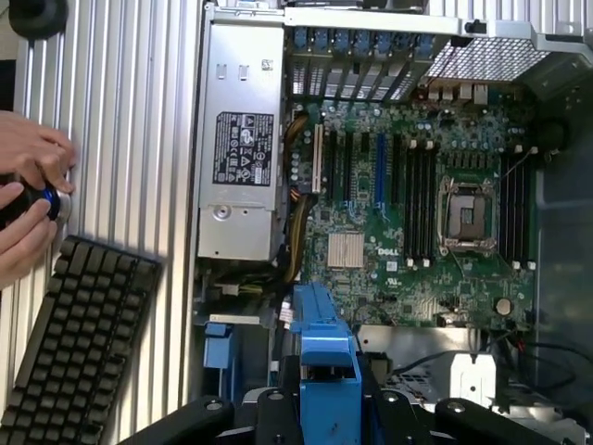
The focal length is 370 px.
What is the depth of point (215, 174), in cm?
31.9
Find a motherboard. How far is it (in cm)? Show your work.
Pixel: (417, 213)
Edges: (411, 101), (414, 325)
Apparent size = √((414 − 411)² + (325 − 101)²) = 224 px
True size ≈ 29.1 cm
Distance = focal length × true size / apparent size = 370 × 29.1 / 224 = 48.1 cm
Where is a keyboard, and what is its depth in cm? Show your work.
Pixel: (75, 344)
Edges: (30, 336), (124, 368)
Apparent size = √((124 − 30)² + (368 − 336)²) = 99 px
True size ≈ 12.1 cm
Distance = focal length × true size / apparent size = 370 × 12.1 / 99 = 45.2 cm
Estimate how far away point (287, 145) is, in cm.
41.7
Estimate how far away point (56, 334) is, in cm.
44.3
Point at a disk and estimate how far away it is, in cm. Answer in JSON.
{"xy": [324, 348], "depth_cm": 11.3}
